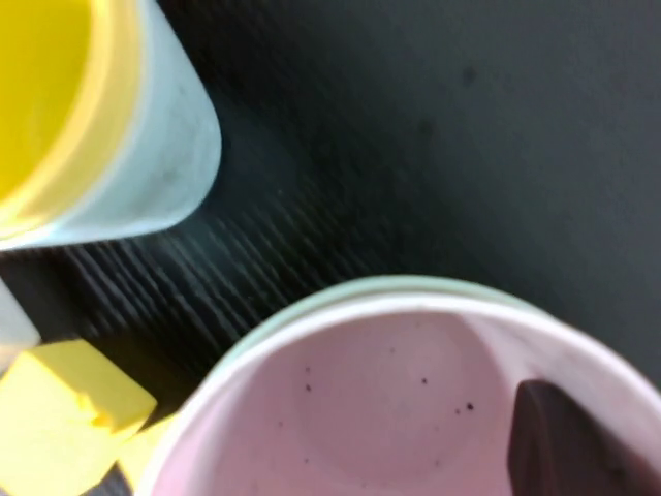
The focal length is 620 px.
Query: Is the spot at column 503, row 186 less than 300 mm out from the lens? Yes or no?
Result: yes
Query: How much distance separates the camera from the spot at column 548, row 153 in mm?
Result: 206 mm
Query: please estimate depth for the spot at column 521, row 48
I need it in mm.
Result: 208 mm
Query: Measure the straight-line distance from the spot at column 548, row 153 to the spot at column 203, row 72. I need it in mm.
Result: 119 mm
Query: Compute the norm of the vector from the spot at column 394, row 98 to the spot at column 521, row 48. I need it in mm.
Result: 45 mm
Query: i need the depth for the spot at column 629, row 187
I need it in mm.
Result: 203 mm
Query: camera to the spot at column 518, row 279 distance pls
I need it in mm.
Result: 205 mm
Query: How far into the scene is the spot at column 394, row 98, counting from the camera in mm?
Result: 211 mm
